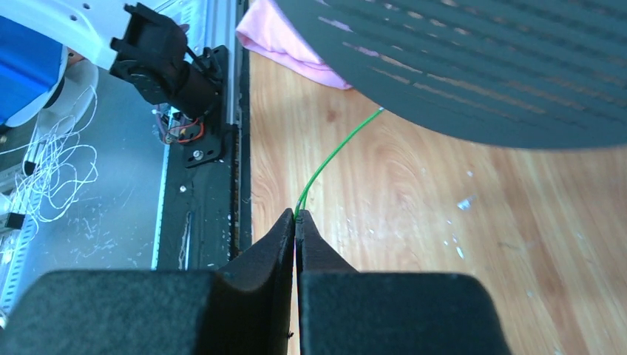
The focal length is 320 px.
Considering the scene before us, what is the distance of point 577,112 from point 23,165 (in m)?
0.88

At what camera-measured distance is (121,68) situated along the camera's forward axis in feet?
1.16

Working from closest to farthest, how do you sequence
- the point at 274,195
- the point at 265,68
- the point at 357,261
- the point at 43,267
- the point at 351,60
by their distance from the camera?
the point at 351,60 < the point at 357,261 < the point at 274,195 < the point at 265,68 < the point at 43,267

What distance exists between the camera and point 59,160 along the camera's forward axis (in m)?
0.63

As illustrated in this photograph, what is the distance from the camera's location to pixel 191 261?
0.39 metres

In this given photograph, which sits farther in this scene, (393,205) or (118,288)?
(393,205)

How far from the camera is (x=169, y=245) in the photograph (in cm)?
41.6

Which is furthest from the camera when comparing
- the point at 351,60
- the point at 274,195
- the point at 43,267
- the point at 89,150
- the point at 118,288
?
the point at 89,150

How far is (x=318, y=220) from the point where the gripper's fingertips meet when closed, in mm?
190

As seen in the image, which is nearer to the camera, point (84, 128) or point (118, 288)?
point (118, 288)

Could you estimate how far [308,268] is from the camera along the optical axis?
8.0cm

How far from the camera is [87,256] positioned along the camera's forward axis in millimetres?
488

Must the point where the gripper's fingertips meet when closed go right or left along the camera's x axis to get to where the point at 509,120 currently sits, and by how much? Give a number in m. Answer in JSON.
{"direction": "right", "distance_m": 0.067}

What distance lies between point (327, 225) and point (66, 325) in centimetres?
30.3

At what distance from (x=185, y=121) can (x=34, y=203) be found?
408 mm

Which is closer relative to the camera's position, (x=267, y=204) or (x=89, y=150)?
(x=267, y=204)

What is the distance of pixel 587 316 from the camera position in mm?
218

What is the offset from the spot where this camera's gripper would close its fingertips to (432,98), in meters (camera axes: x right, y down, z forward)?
(0.043, -0.043, -0.052)

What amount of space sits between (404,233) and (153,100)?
34.2 centimetres

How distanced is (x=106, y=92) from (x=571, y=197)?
2.492 feet

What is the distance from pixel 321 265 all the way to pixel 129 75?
1.211 feet

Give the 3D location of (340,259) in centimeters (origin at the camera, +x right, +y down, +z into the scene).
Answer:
(0.8, 2.3, 8.8)

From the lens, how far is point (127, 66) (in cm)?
35.1

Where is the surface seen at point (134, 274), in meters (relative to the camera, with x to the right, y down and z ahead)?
(-0.019, 0.011, 0.034)

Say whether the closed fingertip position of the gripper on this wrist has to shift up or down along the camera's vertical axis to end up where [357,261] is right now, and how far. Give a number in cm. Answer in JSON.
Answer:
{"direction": "down", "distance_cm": 6.2}

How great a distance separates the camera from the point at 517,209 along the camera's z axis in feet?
0.84

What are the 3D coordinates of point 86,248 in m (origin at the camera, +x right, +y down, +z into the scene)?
(-0.354, 0.115, 0.496)
